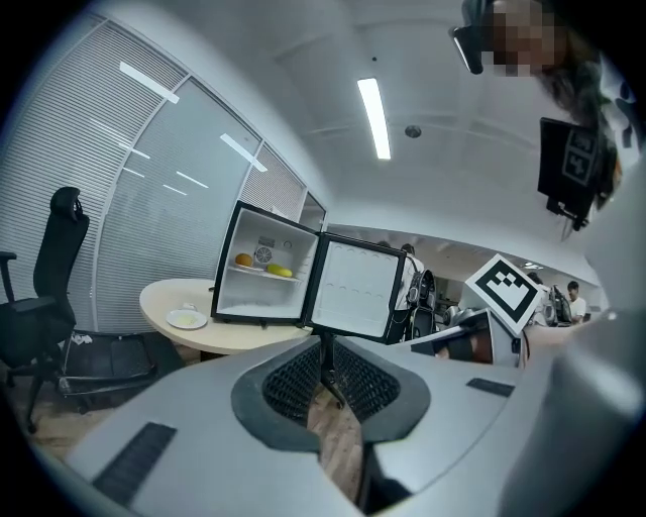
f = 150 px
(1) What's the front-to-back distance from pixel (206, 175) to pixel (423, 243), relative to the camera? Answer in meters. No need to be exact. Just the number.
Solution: 1.66
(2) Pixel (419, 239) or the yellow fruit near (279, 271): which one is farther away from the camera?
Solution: pixel (419, 239)
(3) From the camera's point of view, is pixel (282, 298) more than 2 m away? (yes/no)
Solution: No.
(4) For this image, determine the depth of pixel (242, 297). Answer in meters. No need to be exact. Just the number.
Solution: 0.72
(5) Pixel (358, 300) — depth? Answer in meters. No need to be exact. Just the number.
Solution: 0.66
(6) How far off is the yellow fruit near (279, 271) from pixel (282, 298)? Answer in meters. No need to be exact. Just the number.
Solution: 0.20
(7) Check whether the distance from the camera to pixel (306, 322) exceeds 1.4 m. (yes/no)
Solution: No.
